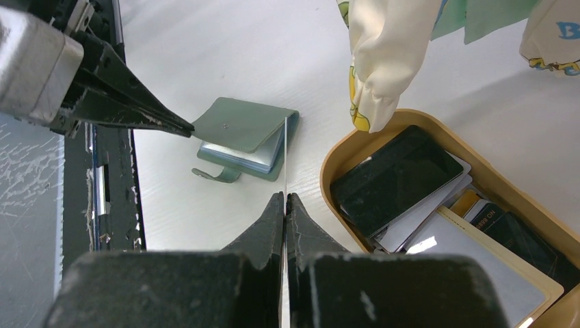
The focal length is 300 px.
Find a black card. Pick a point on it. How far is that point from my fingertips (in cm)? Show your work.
Where the fingertips would meet: pixel (285, 198), depth ≈ 15.0 cm
Black card: pixel (410, 167), depth ≈ 22.3 cm
Forward = object depth - fingertip depth = 22.3 - 15.0 = 7.3 cm
Right of the fingertips ≈ 9.3 cm
Down from the fingertips ≈ -1.5 cm
Distance = √(forward² + right² + down²) = √(7.3² + 9.3² + (-1.5)²) = 11.9 cm
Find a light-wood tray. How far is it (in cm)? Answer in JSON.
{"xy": [359, 143], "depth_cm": 24.0}
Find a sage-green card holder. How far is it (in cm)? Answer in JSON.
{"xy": [238, 126], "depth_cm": 28.7}
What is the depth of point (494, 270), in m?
0.181
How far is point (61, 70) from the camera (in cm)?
13.0
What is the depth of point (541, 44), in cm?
19.1
